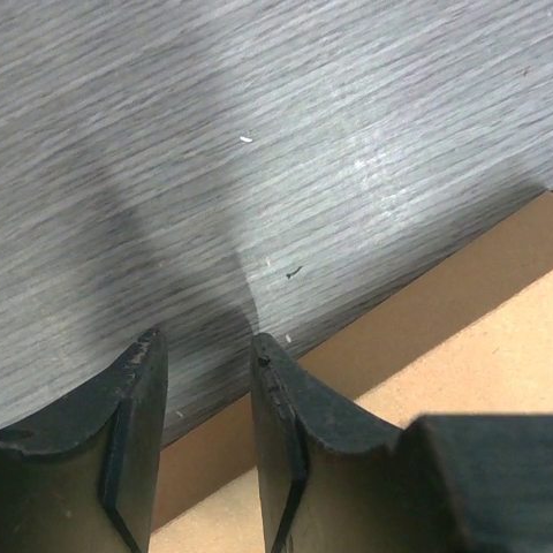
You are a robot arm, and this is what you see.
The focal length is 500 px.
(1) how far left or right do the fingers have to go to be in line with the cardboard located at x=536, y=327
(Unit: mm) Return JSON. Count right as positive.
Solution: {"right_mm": 89}
